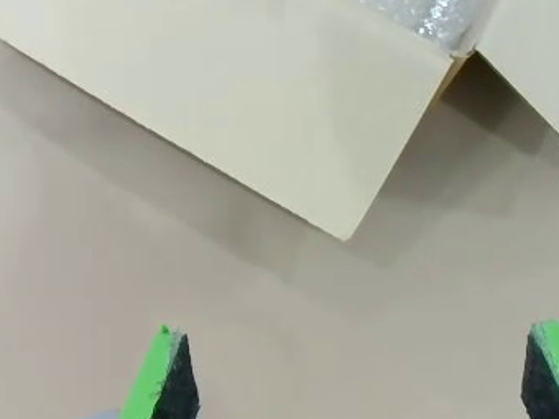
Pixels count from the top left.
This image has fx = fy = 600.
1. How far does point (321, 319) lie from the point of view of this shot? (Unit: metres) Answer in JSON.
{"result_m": 0.400}
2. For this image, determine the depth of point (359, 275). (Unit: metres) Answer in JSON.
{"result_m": 0.404}
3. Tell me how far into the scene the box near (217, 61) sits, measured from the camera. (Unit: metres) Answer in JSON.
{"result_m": 0.351}
